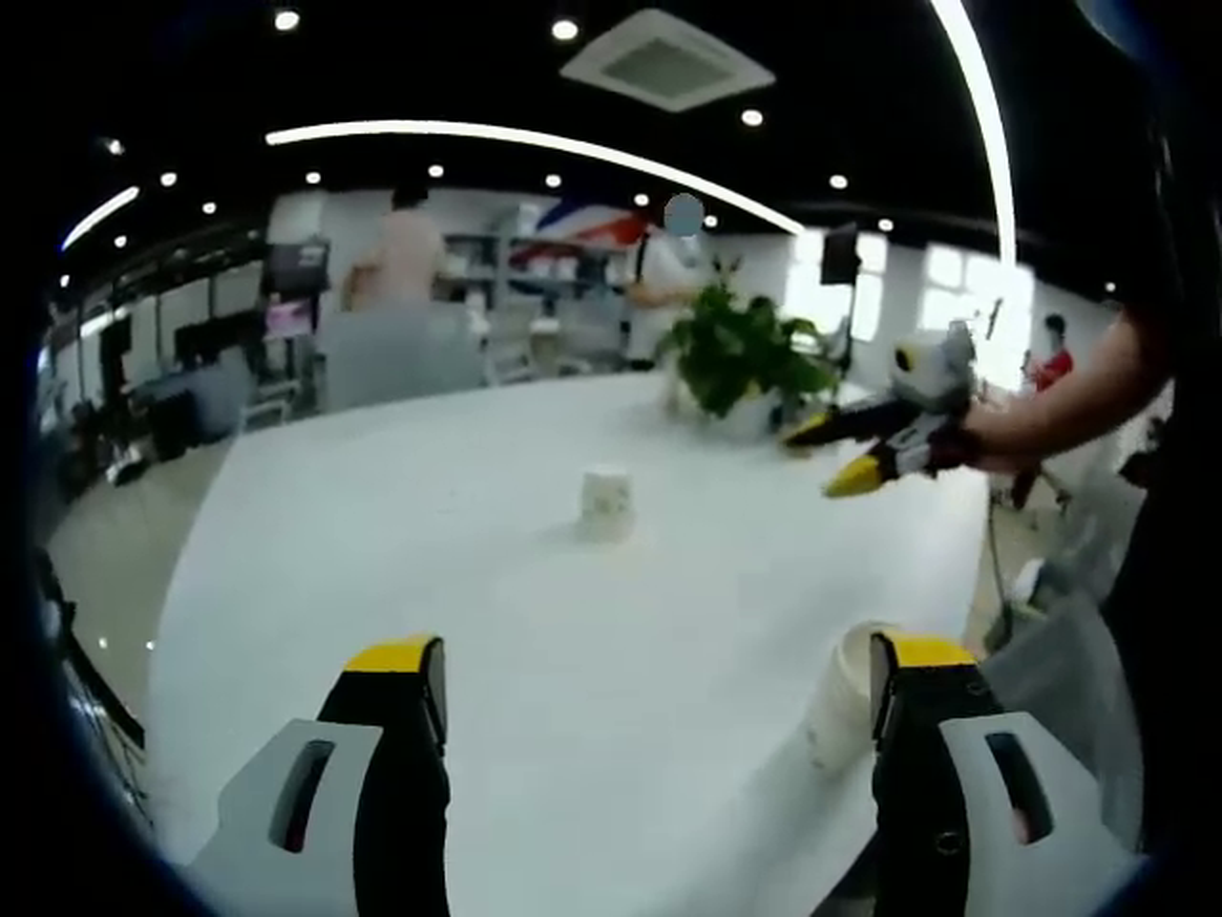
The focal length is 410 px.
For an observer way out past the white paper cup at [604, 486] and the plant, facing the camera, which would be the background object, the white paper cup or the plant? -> the white paper cup
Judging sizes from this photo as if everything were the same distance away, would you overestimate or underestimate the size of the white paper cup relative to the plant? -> overestimate
